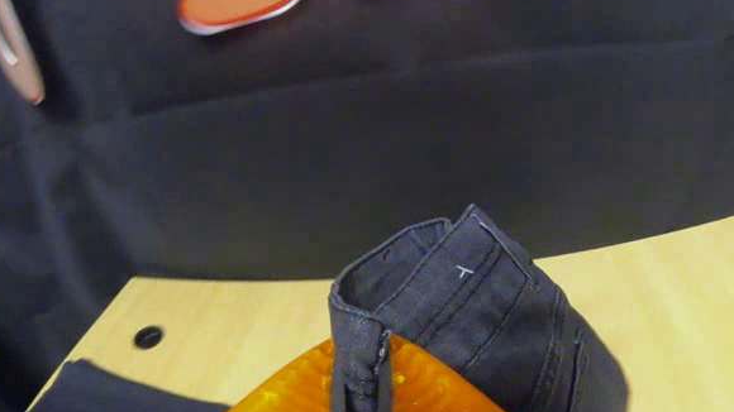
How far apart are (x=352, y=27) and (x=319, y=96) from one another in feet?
0.321

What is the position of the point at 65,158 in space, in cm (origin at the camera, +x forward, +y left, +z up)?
(50.5, 47.4, 7.0)

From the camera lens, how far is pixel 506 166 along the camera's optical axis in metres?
0.452

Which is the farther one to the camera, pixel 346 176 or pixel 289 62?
pixel 346 176

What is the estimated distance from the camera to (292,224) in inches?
21.74

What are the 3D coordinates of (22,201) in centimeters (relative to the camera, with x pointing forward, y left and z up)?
(50.6, 58.4, -1.3)

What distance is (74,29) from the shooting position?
0.385 metres

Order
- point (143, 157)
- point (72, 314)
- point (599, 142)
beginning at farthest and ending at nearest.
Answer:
point (72, 314) → point (143, 157) → point (599, 142)

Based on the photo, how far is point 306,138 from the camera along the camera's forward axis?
0.467 meters

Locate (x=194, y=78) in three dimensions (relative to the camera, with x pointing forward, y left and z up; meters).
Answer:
(0.429, 0.206, 0.168)

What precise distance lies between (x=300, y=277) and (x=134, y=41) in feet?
1.509

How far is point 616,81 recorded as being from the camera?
0.372 metres

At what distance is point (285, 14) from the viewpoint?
0.369 m

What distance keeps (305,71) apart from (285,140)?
0.102 metres

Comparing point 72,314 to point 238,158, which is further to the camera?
point 72,314

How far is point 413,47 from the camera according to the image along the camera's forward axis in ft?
1.261

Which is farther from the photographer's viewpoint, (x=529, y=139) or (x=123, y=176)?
(x=123, y=176)

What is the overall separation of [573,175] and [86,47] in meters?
0.658

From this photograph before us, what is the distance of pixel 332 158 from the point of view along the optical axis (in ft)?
1.575

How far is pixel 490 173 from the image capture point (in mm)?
462

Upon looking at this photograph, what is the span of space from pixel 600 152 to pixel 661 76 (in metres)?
0.132

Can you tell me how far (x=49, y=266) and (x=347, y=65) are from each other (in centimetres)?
67.2

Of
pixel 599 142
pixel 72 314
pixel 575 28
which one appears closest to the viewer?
pixel 575 28
